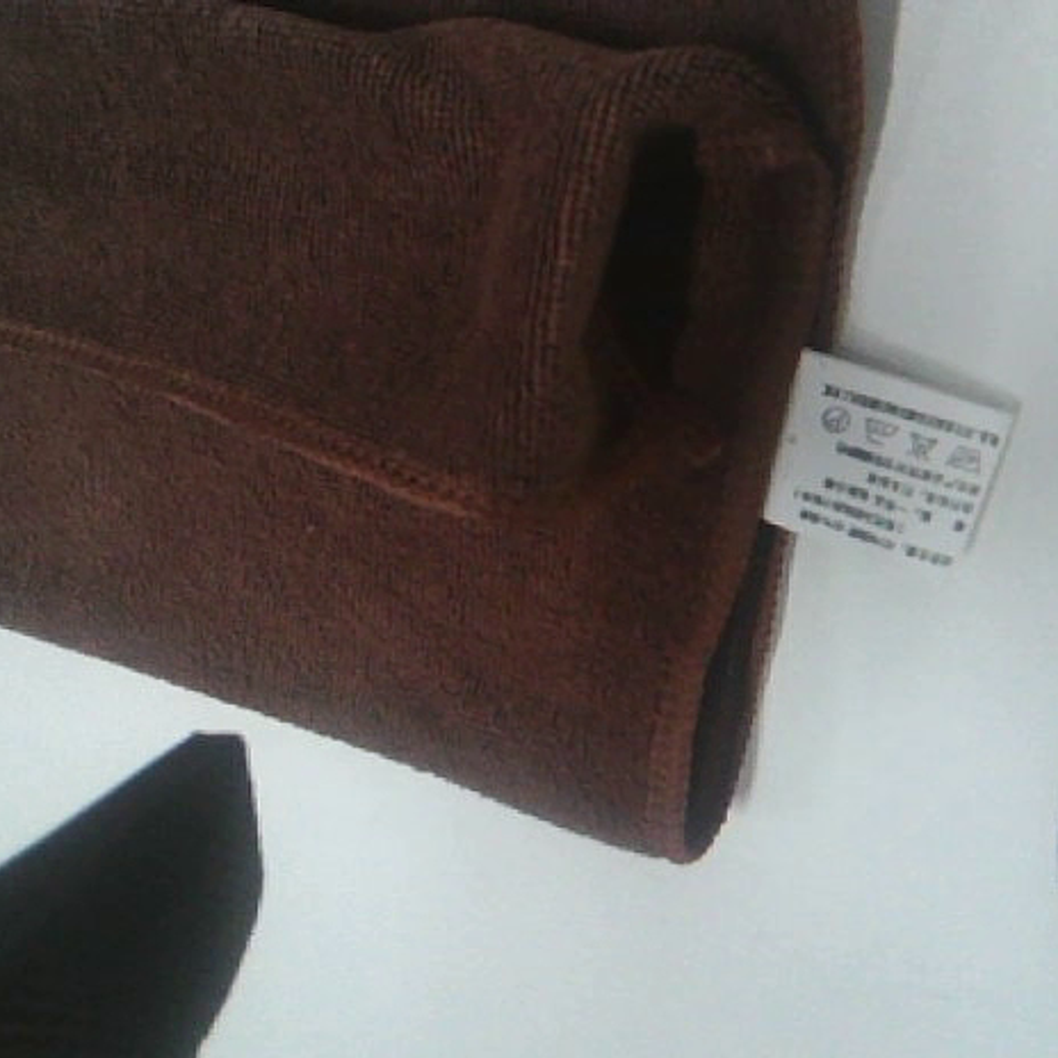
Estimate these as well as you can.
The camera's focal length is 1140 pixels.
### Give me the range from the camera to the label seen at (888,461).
0.157 m

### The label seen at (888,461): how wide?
0.029 m

